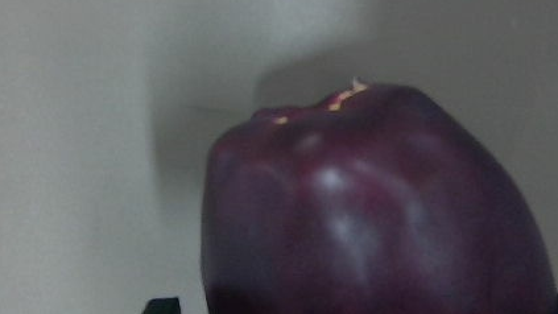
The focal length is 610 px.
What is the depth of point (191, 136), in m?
0.176
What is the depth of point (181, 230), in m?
0.183
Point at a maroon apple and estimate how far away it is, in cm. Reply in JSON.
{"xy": [376, 271], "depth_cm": 12.6}
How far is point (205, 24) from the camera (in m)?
0.169
